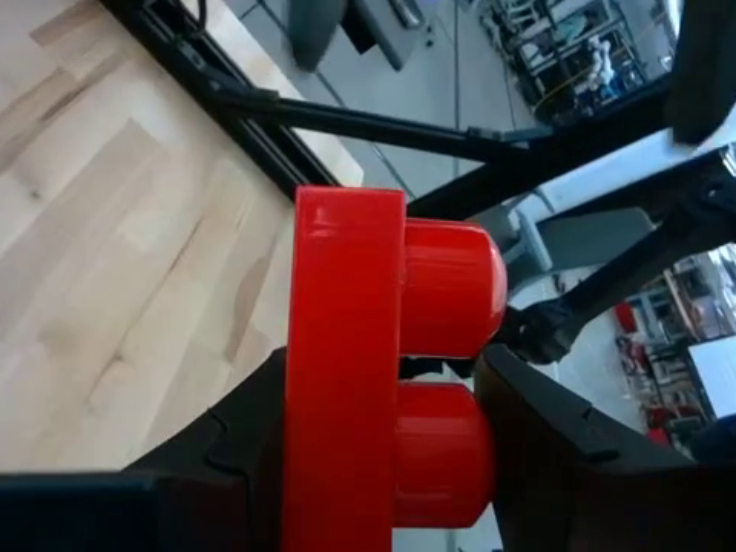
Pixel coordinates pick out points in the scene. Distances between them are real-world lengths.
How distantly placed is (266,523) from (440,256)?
0.050m

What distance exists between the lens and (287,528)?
74 millimetres

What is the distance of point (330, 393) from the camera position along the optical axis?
0.250 ft

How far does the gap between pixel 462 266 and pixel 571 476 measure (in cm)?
3.6

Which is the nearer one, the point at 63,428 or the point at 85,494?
the point at 85,494

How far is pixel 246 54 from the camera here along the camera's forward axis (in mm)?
561

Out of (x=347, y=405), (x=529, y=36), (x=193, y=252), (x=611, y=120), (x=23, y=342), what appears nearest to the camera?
(x=347, y=405)

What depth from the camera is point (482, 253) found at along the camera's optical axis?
89 mm

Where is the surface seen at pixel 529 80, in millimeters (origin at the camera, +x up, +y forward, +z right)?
(1905, 4955, 1565)

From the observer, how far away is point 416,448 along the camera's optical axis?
8.2cm

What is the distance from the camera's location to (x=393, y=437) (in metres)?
0.077

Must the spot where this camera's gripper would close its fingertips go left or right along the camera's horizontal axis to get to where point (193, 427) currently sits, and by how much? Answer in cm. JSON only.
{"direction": "left", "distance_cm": 2.7}

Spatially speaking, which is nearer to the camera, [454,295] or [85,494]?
[85,494]

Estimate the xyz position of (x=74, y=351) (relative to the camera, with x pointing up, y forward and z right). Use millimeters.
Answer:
(-47, 294, -182)

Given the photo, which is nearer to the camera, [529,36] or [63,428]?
[63,428]

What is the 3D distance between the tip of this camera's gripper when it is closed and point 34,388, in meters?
0.253

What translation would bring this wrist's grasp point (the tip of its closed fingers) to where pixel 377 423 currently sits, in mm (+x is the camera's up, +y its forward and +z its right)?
(-3, -33, -1)

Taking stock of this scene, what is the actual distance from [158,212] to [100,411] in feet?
0.539

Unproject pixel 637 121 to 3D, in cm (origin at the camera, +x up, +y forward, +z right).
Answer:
(13.2, 44.2, 23.0)

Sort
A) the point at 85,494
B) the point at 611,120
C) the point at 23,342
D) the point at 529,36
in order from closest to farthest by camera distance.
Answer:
the point at 85,494 < the point at 23,342 < the point at 611,120 < the point at 529,36

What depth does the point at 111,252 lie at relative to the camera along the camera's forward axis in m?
0.340

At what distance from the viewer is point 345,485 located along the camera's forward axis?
76 millimetres

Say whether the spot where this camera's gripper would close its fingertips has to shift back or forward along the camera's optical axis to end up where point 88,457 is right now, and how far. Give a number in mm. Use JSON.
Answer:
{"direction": "forward", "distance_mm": 170}

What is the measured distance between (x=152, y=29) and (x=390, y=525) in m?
0.482

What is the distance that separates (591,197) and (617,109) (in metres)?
3.654

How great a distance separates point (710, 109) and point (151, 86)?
1.461 ft

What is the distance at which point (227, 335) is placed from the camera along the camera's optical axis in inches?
15.85
